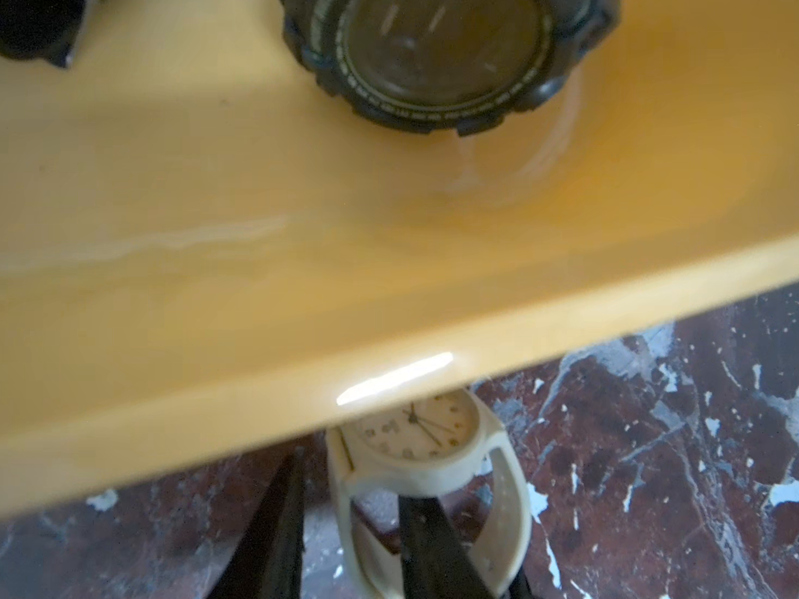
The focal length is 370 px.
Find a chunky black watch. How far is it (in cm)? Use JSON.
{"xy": [446, 36], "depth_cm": 6.8}
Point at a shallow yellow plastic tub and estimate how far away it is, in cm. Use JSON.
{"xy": [141, 250], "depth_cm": 8.0}
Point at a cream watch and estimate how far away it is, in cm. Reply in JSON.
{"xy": [413, 450], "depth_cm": 7.6}
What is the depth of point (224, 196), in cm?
8.5
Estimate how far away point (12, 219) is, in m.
0.075
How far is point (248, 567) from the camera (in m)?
0.062
